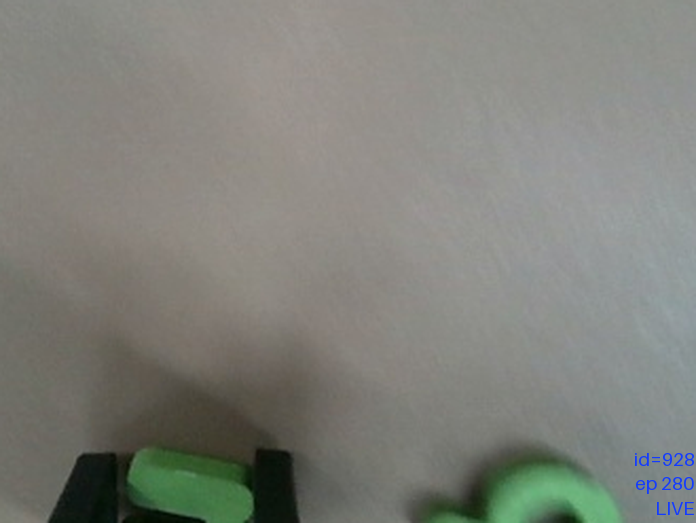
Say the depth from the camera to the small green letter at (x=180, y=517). ~0.157 meters.
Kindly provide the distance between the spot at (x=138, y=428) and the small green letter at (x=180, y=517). ~0.019 meters.
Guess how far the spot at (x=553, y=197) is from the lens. ~0.154 meters.
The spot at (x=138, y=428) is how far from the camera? ~0.155 meters.
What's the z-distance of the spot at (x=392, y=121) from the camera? ~0.149 meters.
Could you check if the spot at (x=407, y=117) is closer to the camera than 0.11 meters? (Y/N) N.
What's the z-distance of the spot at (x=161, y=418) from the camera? ~0.155 meters.
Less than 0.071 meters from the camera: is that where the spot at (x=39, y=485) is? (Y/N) N.
